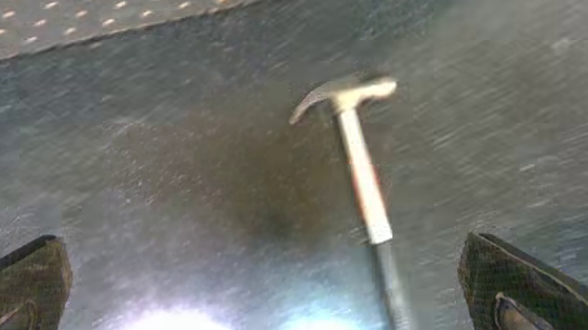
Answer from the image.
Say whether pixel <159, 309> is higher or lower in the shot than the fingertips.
Pixel <159, 309> is lower in the shot.
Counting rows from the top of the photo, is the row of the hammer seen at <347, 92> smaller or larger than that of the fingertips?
The row number is smaller for the hammer seen at <347, 92>.
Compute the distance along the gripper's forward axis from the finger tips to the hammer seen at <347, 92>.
Moving straight along its axis, the tool tip reaches the level of the hammer seen at <347, 92> after 6.5 inches.
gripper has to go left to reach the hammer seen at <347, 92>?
no
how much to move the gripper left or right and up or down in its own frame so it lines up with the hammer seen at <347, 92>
Aligning the claw with the hammer seen at <347, 92> in the end effector's frame takes 1.9 inches right and 1.6 inches down.
